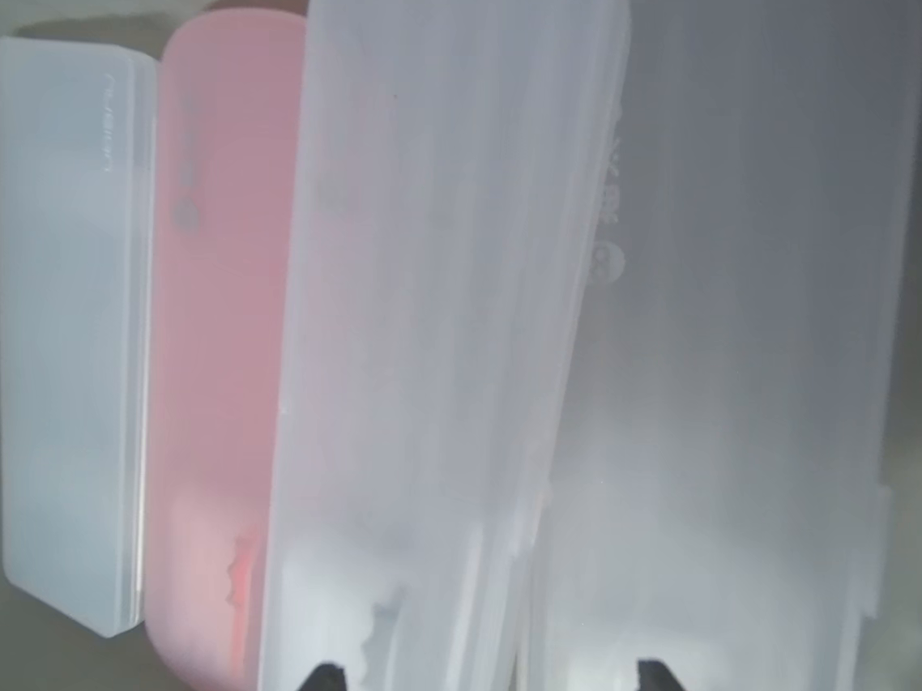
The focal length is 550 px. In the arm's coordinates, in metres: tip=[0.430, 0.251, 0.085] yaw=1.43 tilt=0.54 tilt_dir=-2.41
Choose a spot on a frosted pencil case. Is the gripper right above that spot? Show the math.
Frosted pencil case: at (440, 269)
Going straight down, the gripper lands at: (581, 544)
Error right in the picture ≈ -0.032 m
Error up in the picture ≈ 0.066 m
Picture right, in the arm's axes = (cos(yaw), sin(yaw)) = (cos(1.43), sin(1.43)) = (0.140, 0.990)
Picture up, in the arm's axes = (-sin(yaw), cos(yaw)) = (-0.990, 0.140)
Move = error right × picture right + error up × picture up = -0.032 × (0.140, 0.990) + 0.066 × (-0.990, 0.140) = (-0.070, -0.022) m
Target = tip + move = (0.430, 0.251) + (-0.070, -0.022) = (0.360, 0.229) m
Distance to move = √((-0.070)² + (-0.022)²) = 0.073 m
Lined up (within 0.02 m)? 0.073 ≥ 0.02, so no
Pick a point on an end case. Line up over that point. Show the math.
End case: at (759, 269)
Going straight down, the gripper lands at: (581, 544)
Error right in the picture ≈ 0.038 m
Error up in the picture ≈ 0.066 m
Picture right, in the arm's axes = (cos(yaw), sin(yaw)) = (cos(1.43), sin(1.43)) = (0.140, 0.990)
Picture up, in the arm's axes = (-sin(yaw), cos(yaw)) = (-0.990, 0.140)
Move = error right × picture right + error up × picture up = 0.038 × (0.140, 0.990) + 0.066 × (-0.990, 0.140) = (-0.060, 0.047) m
Target = tip + move = (0.430, 0.251) + (-0.060, 0.047) = (0.370, 0.298) m
Distance to move = √((-0.060)² + 0.047²) = 0.076 m
Lined up before moving (within 0.02 m)? 0.076 ≥ 0.02, so no
